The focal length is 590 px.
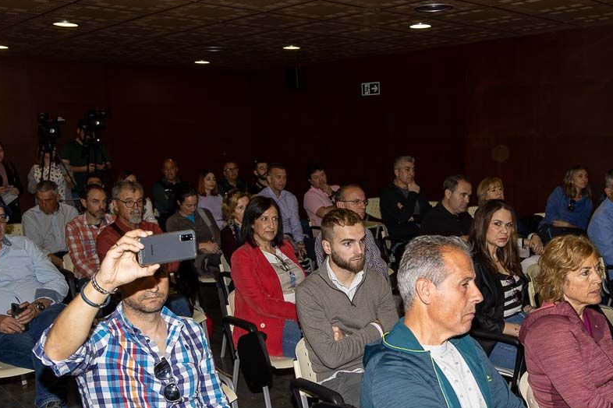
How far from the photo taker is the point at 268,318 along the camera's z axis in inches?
137

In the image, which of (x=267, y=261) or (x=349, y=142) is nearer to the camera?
(x=267, y=261)

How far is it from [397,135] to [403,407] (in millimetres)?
8510

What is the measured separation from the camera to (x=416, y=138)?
9478 mm

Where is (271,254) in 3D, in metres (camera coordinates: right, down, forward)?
(-0.24, 0.35, 4.07)

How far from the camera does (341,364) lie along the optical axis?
2642 mm

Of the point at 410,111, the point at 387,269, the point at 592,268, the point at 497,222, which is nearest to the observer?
the point at 592,268

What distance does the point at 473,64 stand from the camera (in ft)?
28.2

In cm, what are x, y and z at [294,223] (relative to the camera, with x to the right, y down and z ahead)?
(-13, 22, 649)

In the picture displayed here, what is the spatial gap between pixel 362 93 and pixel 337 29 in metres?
3.06

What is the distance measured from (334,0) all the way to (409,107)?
4.19 metres

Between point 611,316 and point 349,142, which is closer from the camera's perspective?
point 611,316

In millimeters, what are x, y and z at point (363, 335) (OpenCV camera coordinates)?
(268, 626, 2768)

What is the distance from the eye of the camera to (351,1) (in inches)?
224

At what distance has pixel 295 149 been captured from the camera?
11578mm

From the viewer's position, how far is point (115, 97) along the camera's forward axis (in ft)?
34.4

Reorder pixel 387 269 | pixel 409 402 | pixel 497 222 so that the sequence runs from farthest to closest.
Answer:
pixel 387 269, pixel 497 222, pixel 409 402

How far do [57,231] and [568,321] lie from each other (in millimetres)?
5098

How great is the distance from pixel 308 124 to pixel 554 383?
31.2 feet

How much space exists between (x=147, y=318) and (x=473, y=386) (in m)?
1.09

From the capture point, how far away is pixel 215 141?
11871 millimetres

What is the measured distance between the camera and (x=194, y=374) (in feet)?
6.87

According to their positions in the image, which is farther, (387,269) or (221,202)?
(221,202)
